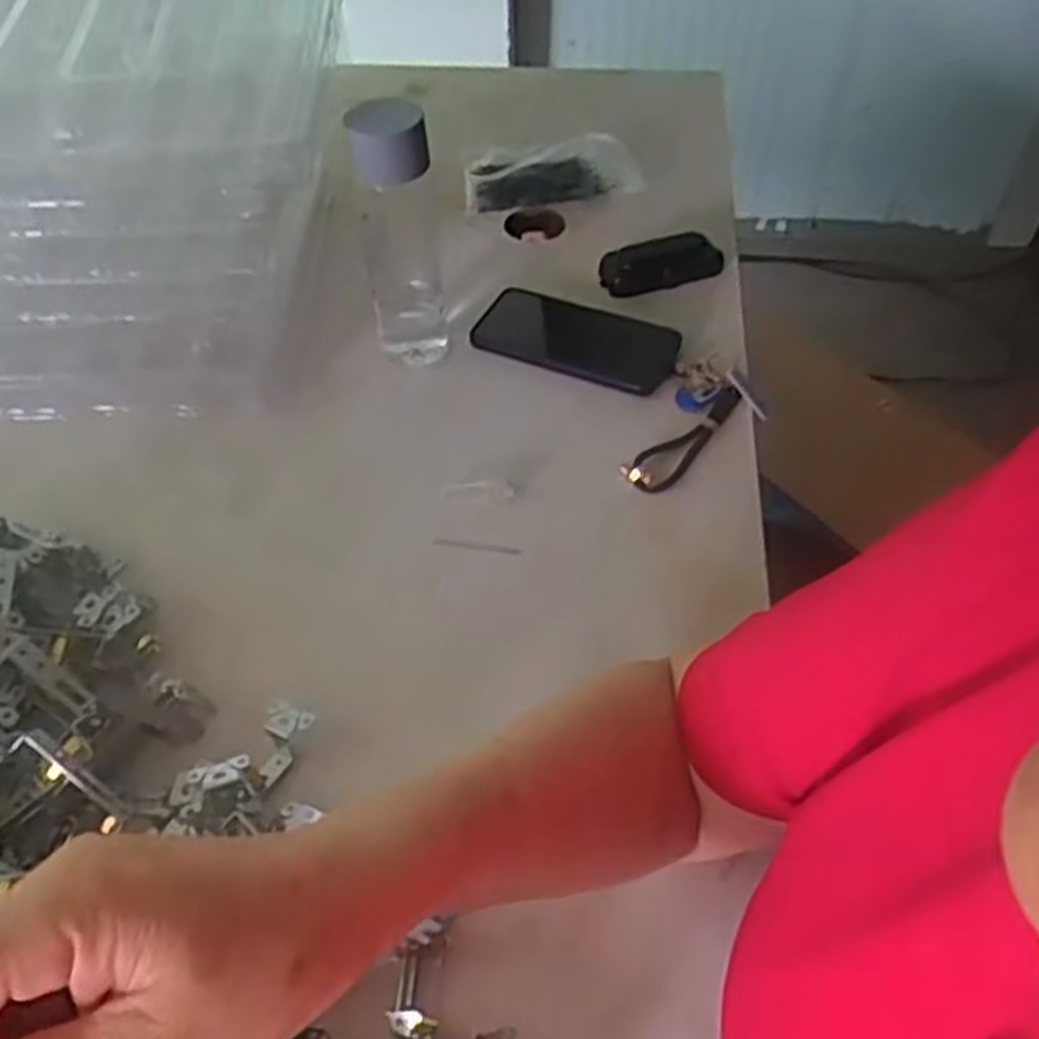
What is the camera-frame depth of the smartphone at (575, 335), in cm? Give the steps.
Edge pixels: (480, 317), (674, 370)
Actual size across the view ≈ 16.8 cm
Size in pixels = sqrt((674 - 480)^2 + (370 - 317)^2) = 201 px
Focal length ≈ 900 px
Distance = focal length * actual size / size in pixels = 900 * 16.8 / 201 = 75.2 cm
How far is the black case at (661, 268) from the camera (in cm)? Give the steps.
Edge pixels: (599, 281), (722, 252)
Actual size across the view ≈ 11.5 cm
Size in pixels = sqrt((722 - 599)^2 + (281 - 252)^2) = 126 px
Distance = focal length * actual size / size in pixels = 900 * 11.5 / 126 = 82.1 cm
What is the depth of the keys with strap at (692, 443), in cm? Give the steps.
Edge pixels: (620, 471), (746, 380)
Actual size across the view ≈ 11.8 cm
Size in pixels = sqrt((746 - 620)^2 + (471 - 380)^2) = 155 px
Distance = focal length * actual size / size in pixels = 900 * 11.8 / 155 = 68.5 cm
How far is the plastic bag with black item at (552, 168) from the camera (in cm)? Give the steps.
Edge pixels: (465, 191), (635, 161)
Actual size across the view ≈ 17.7 cm
Size in pixels = sqrt((635 - 465)^2 + (191 - 161)^2) = 173 px
Distance = focal length * actual size / size in pixels = 900 * 17.7 / 173 = 92.1 cm
